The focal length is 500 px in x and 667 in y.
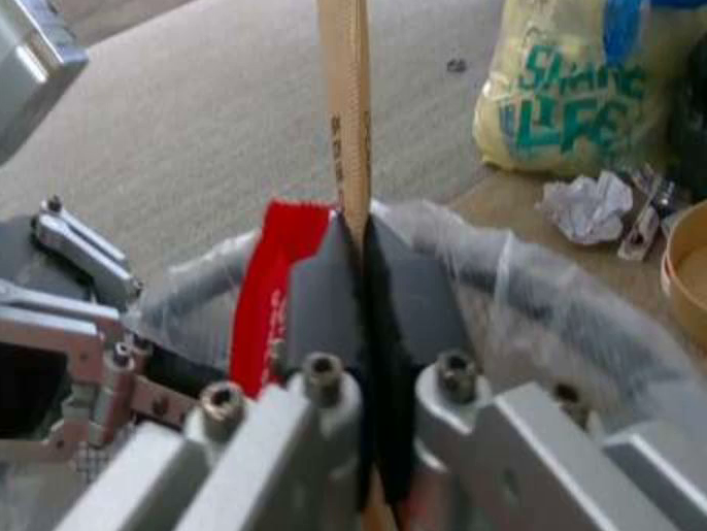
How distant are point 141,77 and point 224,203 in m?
0.797

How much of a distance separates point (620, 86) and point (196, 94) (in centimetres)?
108.9

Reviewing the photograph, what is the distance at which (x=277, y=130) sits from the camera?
1187 millimetres

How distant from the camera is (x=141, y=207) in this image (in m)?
1.035

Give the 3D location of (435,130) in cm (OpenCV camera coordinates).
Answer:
(17.1, -21.5, 107.0)

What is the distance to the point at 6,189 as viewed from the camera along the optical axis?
45.99 inches

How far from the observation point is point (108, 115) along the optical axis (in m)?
1.393

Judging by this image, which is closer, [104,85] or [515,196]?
[515,196]

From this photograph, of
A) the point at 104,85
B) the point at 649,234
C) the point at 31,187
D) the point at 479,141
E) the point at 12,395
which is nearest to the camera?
the point at 12,395

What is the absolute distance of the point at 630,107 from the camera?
0.755m

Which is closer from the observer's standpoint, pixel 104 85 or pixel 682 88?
pixel 682 88

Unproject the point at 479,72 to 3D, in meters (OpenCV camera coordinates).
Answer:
(0.298, -0.346, 1.209)

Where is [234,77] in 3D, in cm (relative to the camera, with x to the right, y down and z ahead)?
(-35.7, -42.0, 145.2)

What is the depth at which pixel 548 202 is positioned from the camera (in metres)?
0.744

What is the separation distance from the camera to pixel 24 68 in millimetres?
134

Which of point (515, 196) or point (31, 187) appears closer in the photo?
point (515, 196)

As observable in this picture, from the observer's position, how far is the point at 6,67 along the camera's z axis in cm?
13.2

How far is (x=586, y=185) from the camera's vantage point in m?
0.745

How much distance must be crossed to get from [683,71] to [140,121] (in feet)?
4.026

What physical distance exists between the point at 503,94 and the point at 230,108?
749mm

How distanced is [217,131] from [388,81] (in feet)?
1.458

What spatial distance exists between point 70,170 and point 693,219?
1.260 m

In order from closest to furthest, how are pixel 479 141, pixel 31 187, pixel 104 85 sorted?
pixel 479 141 → pixel 31 187 → pixel 104 85
